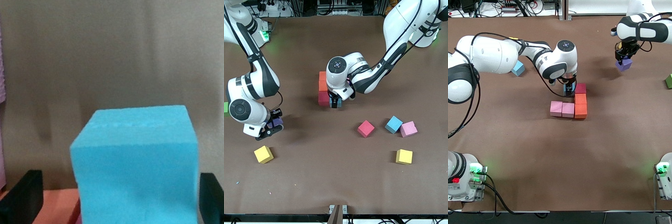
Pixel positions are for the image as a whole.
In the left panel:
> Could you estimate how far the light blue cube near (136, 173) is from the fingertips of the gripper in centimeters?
The light blue cube near (136, 173) sits 5.0 cm from the gripper's fingertips.
